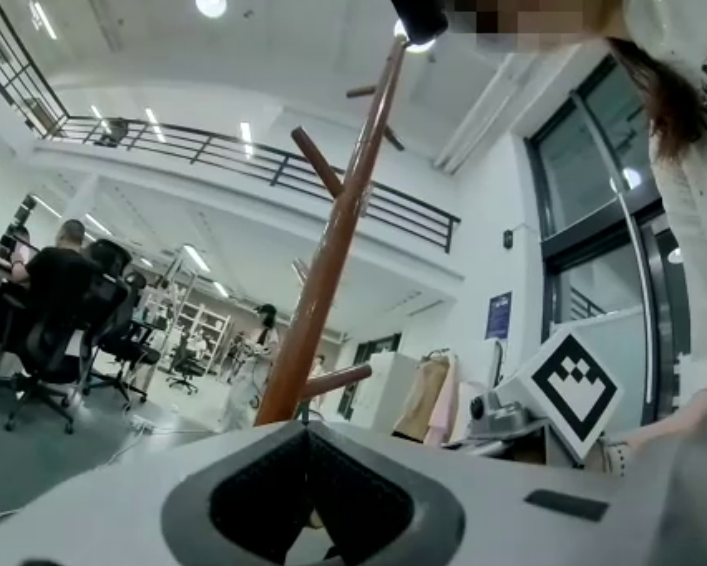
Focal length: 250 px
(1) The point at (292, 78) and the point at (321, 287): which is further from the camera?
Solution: The point at (292, 78), it's more distant.
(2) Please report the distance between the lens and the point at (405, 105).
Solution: Estimated at 12 ft.
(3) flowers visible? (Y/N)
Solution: N
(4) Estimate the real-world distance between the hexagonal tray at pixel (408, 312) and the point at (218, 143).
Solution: I can't see the hexagonal tray here.
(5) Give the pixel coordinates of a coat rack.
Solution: (331, 264)
